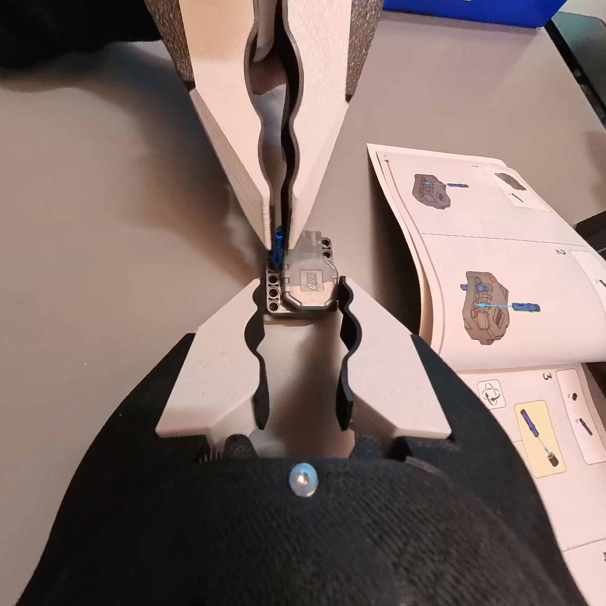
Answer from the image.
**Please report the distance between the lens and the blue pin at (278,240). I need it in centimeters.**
12cm

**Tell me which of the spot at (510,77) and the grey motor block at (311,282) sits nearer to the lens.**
The grey motor block at (311,282)

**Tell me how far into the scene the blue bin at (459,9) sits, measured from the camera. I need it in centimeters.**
27cm

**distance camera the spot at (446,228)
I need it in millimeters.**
156mm

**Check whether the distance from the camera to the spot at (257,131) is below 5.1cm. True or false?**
False

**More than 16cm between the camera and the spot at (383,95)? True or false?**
True

